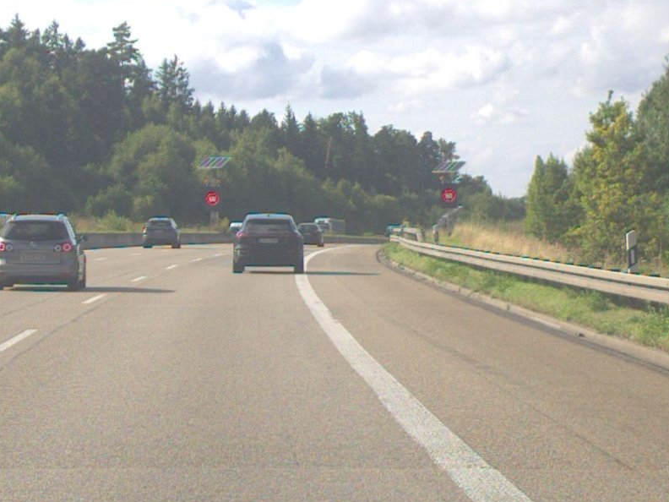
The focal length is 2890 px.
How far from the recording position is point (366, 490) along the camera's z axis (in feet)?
52.3

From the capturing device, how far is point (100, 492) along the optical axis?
15.7m

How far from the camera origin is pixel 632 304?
41731 mm

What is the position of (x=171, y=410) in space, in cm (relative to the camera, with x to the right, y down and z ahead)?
(-127, 123, 2256)

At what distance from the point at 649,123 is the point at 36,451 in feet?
206

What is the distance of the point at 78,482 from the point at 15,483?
0.36 m

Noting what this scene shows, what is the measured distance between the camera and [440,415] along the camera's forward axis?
22049mm

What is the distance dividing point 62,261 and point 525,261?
9.31 m

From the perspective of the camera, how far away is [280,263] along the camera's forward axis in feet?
257

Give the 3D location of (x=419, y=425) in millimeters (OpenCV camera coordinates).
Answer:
(608, 1251, 20916)

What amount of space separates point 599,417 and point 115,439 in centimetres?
439

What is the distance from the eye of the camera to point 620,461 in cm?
1819

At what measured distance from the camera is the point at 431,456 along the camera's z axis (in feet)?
60.2

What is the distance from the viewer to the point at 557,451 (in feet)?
62.1

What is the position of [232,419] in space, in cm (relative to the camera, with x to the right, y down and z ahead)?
(-76, 124, 2144)

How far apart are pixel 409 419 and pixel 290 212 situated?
5629 cm

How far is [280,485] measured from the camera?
16.1 metres
